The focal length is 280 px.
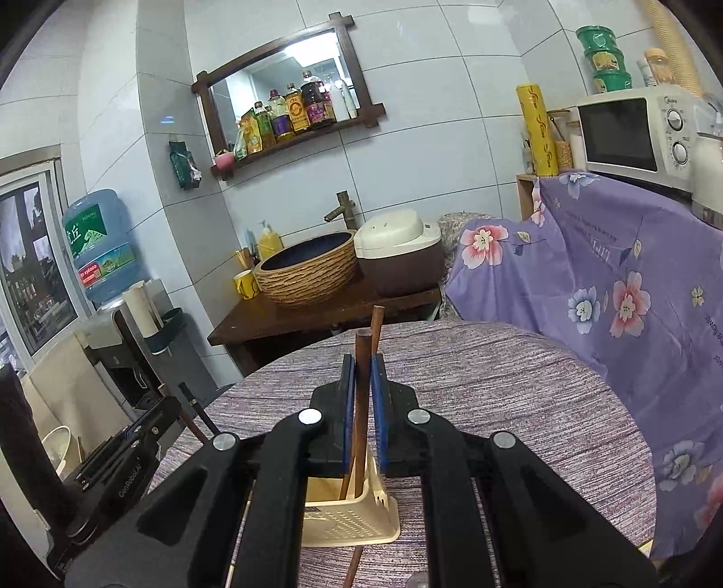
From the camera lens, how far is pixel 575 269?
2.222 ft

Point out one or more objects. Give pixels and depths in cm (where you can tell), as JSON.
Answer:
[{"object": "thinner stick", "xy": [376, 330]}, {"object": "brown wooden handle", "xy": [362, 398], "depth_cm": 12.2}]

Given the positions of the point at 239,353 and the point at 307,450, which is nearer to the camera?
the point at 307,450

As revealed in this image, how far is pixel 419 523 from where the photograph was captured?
22.4cm

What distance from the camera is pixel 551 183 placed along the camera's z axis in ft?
2.400

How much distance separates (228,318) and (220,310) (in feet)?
0.170

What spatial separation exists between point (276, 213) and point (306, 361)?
784 millimetres

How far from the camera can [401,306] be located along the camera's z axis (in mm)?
744

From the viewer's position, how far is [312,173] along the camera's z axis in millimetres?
1061

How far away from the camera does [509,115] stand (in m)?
0.877

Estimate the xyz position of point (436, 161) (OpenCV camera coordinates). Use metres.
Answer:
(0.299, -0.527, 1.004)

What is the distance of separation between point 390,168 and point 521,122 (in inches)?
24.96

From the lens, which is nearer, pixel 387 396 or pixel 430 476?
pixel 430 476

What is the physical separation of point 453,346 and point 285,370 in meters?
0.351

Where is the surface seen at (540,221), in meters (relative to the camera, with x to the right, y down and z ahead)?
(0.602, -0.238, 0.778)

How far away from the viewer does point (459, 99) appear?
879 mm

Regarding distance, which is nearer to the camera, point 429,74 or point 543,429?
point 543,429

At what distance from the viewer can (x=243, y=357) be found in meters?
0.912
